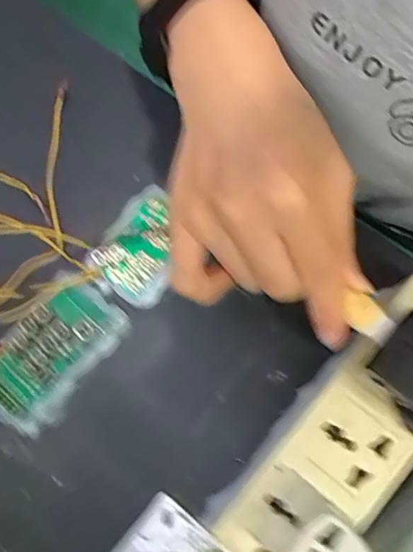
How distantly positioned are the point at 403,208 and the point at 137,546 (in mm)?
234

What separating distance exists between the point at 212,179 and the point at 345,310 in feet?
0.267

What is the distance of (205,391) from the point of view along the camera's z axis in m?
0.309

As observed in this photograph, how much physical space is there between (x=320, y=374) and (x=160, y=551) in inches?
5.02

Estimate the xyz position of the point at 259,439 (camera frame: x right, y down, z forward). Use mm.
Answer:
(29, 91, 301)

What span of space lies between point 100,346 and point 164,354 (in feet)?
0.123

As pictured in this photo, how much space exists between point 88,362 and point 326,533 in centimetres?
15.5

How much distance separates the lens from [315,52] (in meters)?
0.236

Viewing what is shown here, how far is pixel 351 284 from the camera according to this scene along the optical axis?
0.778 ft

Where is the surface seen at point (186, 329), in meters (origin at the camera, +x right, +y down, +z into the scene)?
(-0.012, 0.032, 0.317)

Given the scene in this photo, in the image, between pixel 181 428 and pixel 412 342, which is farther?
pixel 181 428

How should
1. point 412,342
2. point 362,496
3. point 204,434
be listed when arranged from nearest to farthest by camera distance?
point 412,342 → point 362,496 → point 204,434

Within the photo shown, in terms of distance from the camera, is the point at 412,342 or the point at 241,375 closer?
the point at 412,342

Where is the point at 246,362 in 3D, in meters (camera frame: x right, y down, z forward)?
(0.023, 0.050, 0.310)

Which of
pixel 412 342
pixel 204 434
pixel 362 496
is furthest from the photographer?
pixel 204 434

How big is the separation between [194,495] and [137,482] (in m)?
0.032

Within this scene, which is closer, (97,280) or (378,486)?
(378,486)

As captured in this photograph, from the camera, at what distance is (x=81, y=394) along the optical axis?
310 mm

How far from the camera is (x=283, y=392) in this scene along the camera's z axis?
0.303 m

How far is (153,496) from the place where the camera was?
29.5 cm

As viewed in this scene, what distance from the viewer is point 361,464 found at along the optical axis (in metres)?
0.266

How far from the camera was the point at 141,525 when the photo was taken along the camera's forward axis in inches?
11.49

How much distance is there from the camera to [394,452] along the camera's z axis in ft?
0.868
